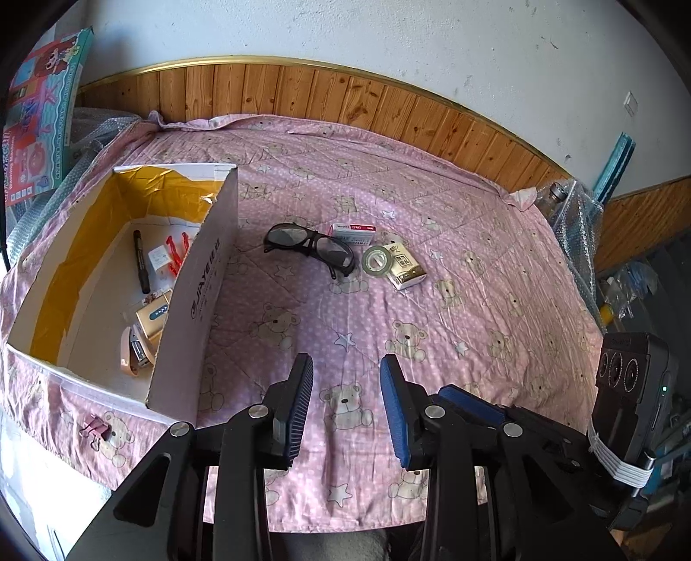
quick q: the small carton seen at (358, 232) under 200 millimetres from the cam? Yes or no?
No
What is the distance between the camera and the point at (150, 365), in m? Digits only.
0.241
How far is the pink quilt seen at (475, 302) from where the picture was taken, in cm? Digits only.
43.2
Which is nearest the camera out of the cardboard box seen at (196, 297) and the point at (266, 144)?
cardboard box seen at (196, 297)
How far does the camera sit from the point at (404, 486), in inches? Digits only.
9.2
